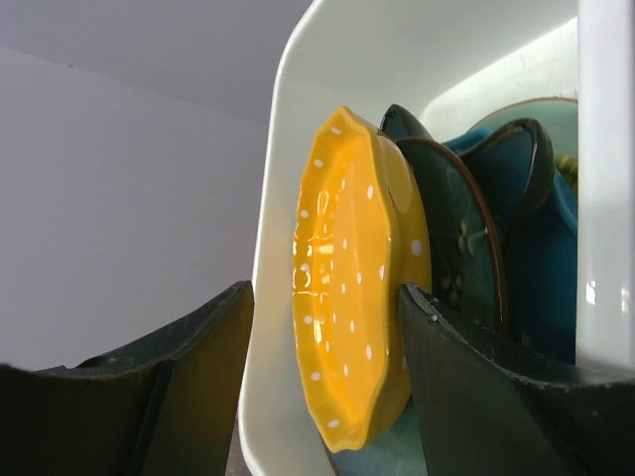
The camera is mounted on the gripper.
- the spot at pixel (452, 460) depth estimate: 8.3 centimeters.
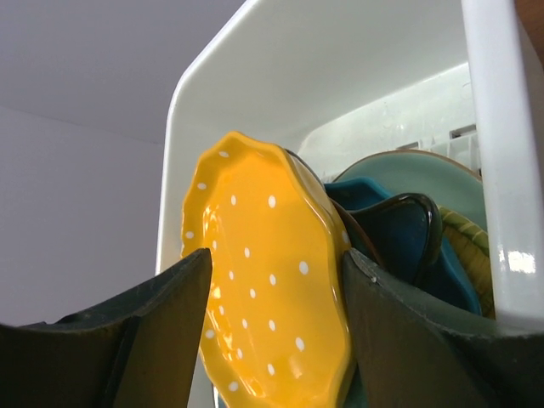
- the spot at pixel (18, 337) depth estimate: 4.3 centimeters.
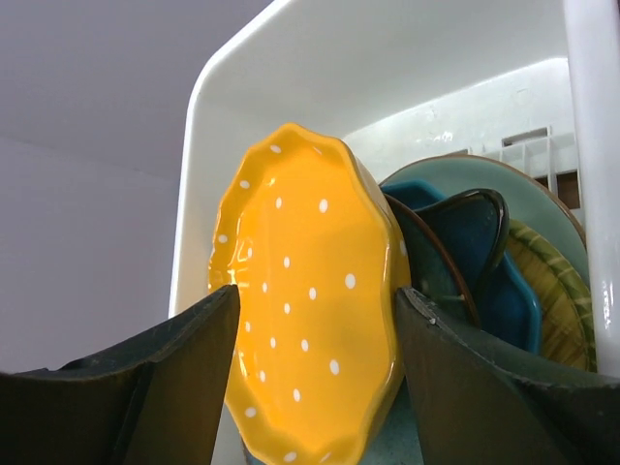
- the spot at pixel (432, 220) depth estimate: 17.8 centimeters.
